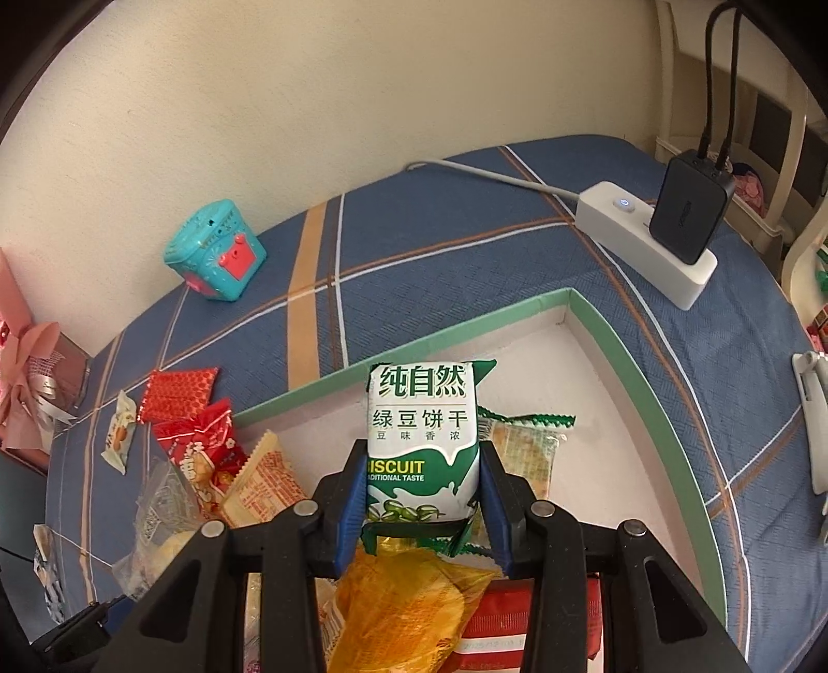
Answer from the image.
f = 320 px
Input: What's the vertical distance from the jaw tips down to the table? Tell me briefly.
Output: The drop is 34 millimetres.
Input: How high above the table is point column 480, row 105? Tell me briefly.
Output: It's 57 millimetres up.
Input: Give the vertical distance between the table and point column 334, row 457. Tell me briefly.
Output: It's 0 millimetres up.
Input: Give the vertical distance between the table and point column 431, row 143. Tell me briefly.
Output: Its height is 22 millimetres.
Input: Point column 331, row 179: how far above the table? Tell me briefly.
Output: Its height is 20 millimetres.
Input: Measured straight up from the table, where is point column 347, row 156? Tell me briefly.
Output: It's 39 millimetres up.
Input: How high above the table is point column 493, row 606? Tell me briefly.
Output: It's 27 millimetres up.
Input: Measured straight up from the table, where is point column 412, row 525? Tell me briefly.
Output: It's 50 millimetres up.
